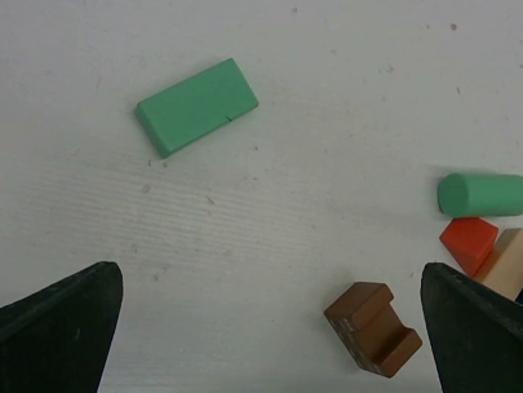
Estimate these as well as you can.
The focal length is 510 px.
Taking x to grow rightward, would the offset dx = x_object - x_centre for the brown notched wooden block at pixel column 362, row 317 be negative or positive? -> positive
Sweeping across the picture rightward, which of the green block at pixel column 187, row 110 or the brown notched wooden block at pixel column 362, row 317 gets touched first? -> the green block
